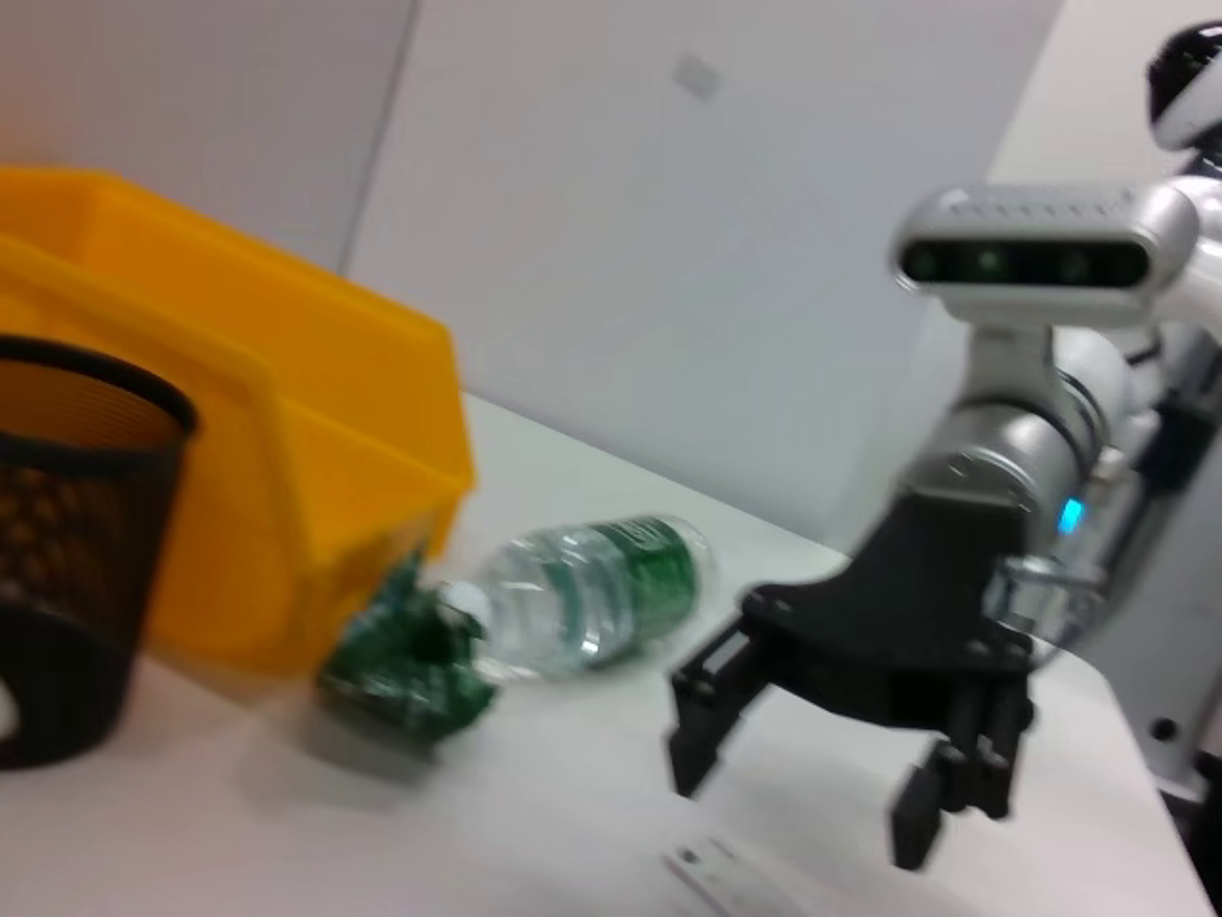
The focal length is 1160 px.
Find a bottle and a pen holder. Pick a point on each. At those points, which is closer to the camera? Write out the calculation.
Bottle: pixel (590, 589), depth ≈ 50.3 cm
Pen holder: pixel (67, 553), depth ≈ 32.9 cm
Depths: 32.9 < 50.3
Closer to the camera: pen holder
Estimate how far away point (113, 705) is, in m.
0.369
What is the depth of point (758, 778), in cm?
49.3
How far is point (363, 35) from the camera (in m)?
0.750
